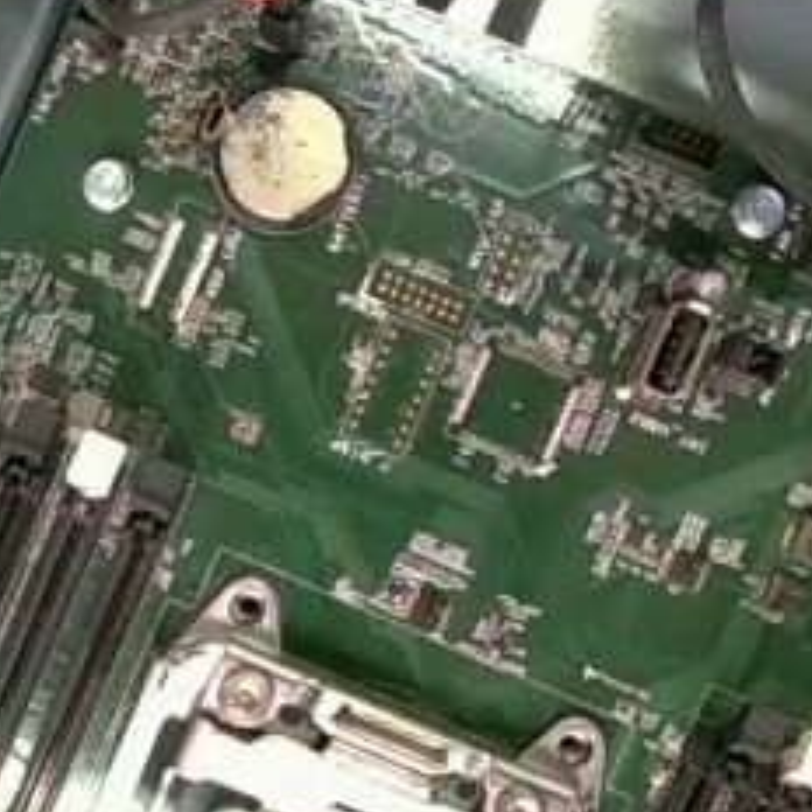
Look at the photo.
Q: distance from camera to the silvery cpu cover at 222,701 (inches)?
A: 8
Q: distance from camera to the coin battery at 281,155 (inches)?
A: 8
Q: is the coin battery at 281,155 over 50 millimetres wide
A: No
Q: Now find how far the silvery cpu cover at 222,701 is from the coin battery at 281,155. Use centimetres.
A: 8
